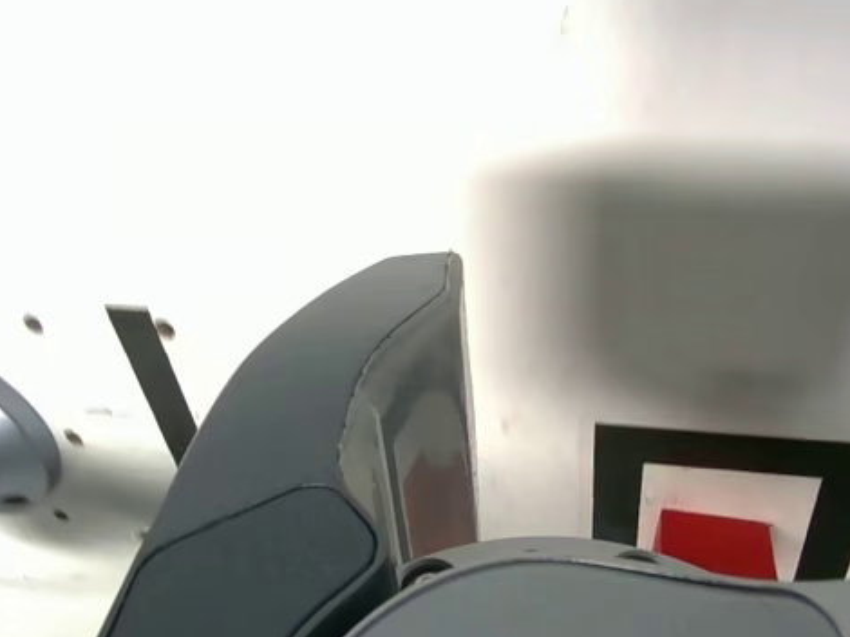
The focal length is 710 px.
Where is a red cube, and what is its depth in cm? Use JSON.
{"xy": [717, 543], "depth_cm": 26.3}
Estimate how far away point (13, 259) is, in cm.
27.6
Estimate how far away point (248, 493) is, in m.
0.075
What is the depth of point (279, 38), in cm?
20.2
